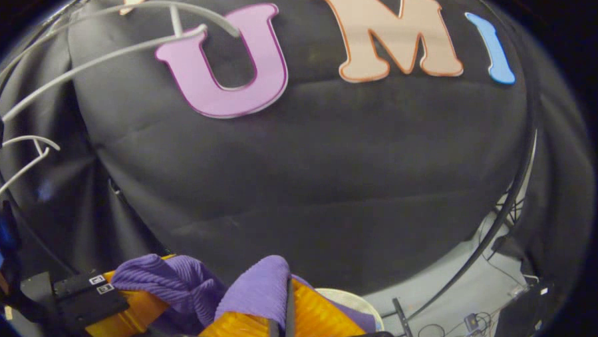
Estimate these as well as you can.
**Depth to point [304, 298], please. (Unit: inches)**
about 4.0 inches

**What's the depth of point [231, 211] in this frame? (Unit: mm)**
about 561 millimeters

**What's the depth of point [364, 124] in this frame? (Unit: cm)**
about 46.8 centimeters

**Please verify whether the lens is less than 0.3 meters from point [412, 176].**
no

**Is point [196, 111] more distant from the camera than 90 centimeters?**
no

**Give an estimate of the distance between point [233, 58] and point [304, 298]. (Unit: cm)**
about 48.7 centimeters

